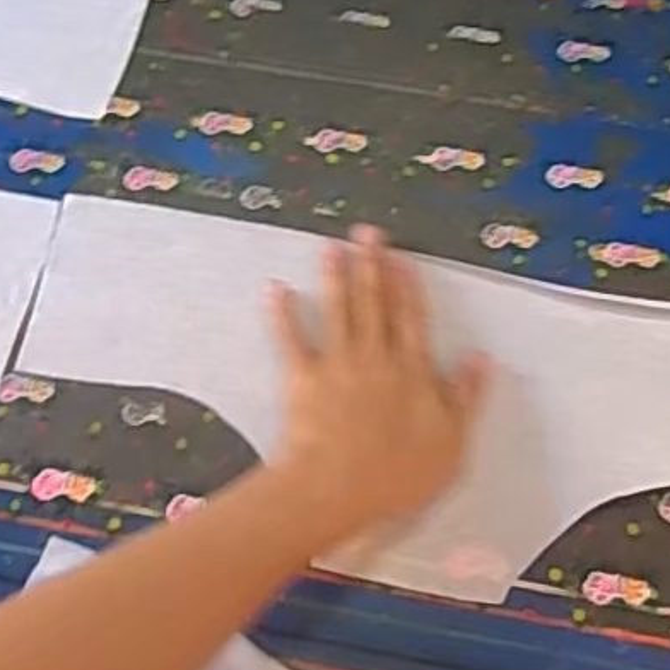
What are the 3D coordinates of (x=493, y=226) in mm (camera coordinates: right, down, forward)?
(98, -68, 601)

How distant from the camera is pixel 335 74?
25.31 inches

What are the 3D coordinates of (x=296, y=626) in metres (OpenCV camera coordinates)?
(-0.021, 0.150, 0.505)

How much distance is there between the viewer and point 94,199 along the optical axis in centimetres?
59.5

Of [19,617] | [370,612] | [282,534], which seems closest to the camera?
[19,617]

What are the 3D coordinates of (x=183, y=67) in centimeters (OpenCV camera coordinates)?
(-10.3, -18.2, 64.1)

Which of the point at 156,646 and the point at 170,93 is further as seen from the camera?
the point at 170,93

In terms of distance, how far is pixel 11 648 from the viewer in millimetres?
381

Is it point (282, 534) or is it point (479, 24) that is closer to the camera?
point (282, 534)

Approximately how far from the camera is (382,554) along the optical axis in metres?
0.522

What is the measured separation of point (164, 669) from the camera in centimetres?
41.8

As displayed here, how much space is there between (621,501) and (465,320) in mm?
130

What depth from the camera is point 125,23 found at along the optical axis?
2.137 feet

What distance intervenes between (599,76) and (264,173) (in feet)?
0.778

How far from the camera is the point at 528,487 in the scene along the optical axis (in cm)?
53.8

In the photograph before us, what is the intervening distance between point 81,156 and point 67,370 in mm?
147

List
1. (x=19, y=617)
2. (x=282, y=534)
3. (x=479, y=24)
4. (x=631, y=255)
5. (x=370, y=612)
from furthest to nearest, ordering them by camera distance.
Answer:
1. (x=479, y=24)
2. (x=631, y=255)
3. (x=370, y=612)
4. (x=282, y=534)
5. (x=19, y=617)

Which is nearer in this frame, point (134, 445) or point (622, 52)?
point (134, 445)

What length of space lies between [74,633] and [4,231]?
280mm

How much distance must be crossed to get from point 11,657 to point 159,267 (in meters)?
0.253

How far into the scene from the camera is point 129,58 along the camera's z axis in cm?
64.0

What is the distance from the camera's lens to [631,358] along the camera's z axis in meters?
0.561

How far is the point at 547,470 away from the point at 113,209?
301 millimetres
